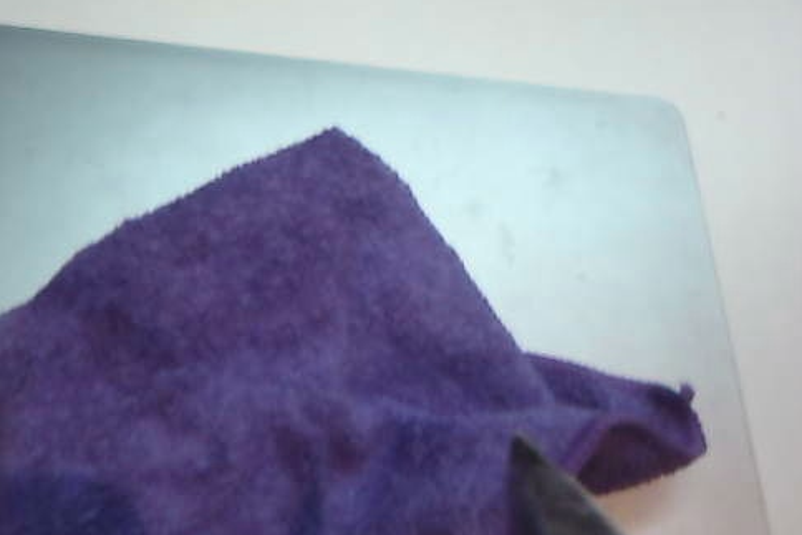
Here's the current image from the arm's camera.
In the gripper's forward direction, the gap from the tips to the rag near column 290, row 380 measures 69 mm.
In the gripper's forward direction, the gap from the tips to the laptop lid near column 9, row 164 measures 170 mm.
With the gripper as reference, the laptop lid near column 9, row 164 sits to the left.
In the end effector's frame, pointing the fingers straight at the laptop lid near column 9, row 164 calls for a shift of 98 mm to the left and 51 mm down.
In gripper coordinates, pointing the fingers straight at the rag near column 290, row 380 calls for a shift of 5 mm to the right and 54 mm down.
